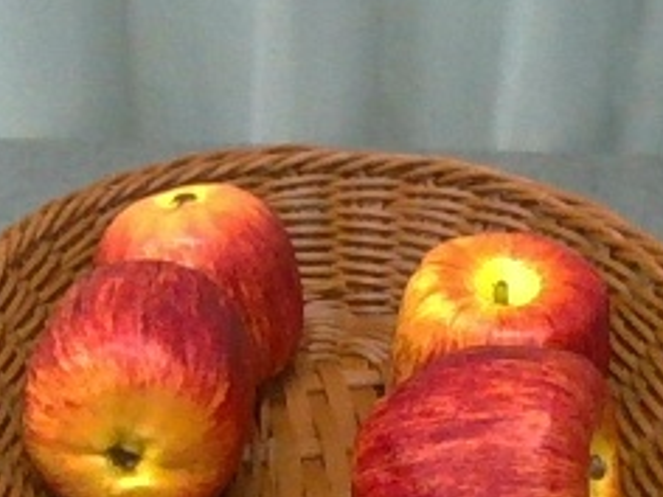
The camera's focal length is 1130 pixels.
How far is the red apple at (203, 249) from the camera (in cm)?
37.5
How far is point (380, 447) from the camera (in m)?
0.27
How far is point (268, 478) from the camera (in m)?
0.35
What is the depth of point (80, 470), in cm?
30.3
